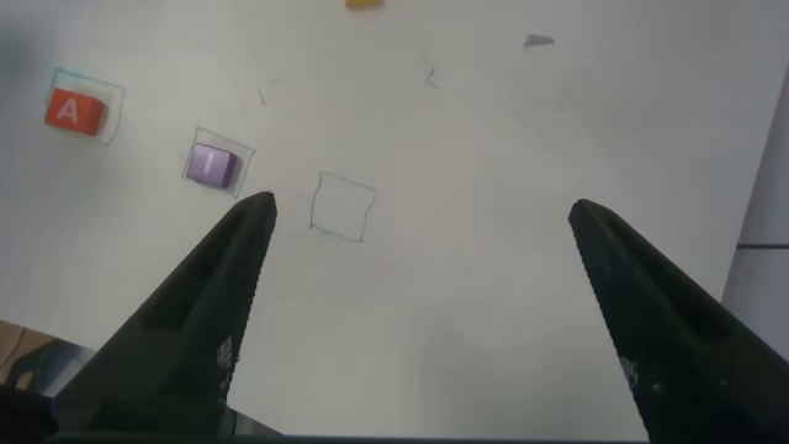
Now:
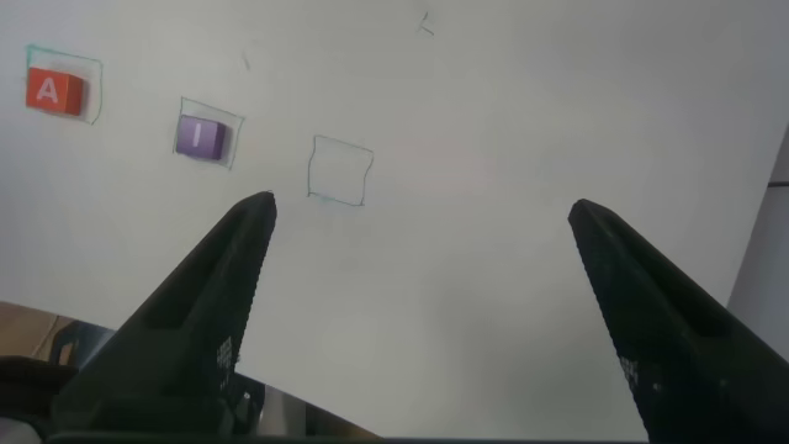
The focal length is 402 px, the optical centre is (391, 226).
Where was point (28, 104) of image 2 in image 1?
[48, 122]
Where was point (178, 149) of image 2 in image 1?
[188, 175]
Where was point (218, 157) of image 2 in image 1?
[226, 185]
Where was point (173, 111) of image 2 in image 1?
[187, 139]
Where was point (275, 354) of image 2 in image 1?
[262, 386]
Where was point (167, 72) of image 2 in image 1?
[185, 102]
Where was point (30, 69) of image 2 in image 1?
[54, 90]
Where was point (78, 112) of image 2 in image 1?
[94, 133]
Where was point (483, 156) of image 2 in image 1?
[480, 201]
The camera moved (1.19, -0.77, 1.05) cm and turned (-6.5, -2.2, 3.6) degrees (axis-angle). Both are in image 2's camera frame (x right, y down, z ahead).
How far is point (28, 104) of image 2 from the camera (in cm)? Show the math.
In image 1: (48, 122)
Lens distortion: small
Without the rotation = (48, 122) rotated by (6.5, 2.2, -3.6) degrees = (56, 98)
Disparity in x = 56 - 28 = 28 px
Pixels from centre = 56 - 391 = -335 px
Depth = (focal length * move right - pixels from centre * move ahead) / disparity = (402 * 1.19 - (-335) * 1.05) / 28 = (478.38 - (-351.75)) / 28 = 830.13 / 28 = 29.6 cm
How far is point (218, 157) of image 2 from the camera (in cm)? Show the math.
In image 1: (226, 185)
Lens distortion: small
Without the rotation = (226, 185) rotated by (6.5, 2.2, -3.6) degrees = (238, 149)
Disparity in x = 238 - 218 = 20 px
Pixels from centre = 238 - 391 = -153 px
Depth = (focal length * move right - pixels from centre * move ahead) / disparity = (402 * 1.19 - (-153) * 1.05) / 20 = (478.38 - (-160.65)) / 20 = 639.03 / 20 = 32.0 cm
